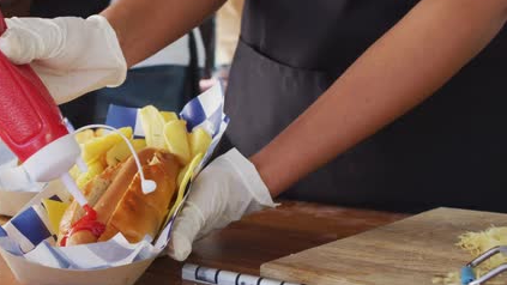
> What's the depth of the paper food tray at (94, 256) in this frame?
The depth is 102.2 centimetres.
> the red squeeze bottle at (2, 83) or the white latex glove at (50, 59) nearer to camera
The red squeeze bottle, I think.
> How far is the hot dog bun at (132, 200) from me, looking through this camera?
109.4 centimetres.
> Is the spot at pixel (76, 278) at a shallower depth than the spot at pixel (412, 152)?
Yes
> which of the spot at pixel (392, 12) and the spot at pixel (326, 128) does the camera see from farther away
It's the spot at pixel (392, 12).
